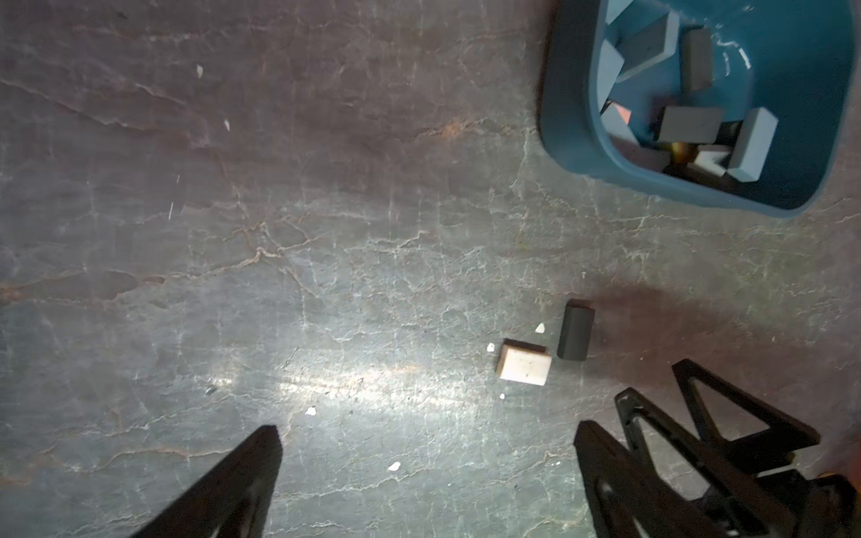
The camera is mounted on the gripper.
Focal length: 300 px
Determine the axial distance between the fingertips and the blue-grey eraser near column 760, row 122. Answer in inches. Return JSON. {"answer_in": 7.3}
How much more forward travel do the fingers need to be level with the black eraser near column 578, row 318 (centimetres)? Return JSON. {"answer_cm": 15.1}
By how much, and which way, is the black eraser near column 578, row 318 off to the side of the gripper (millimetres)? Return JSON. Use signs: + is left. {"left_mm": -130}
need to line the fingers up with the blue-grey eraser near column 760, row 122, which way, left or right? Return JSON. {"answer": "right"}
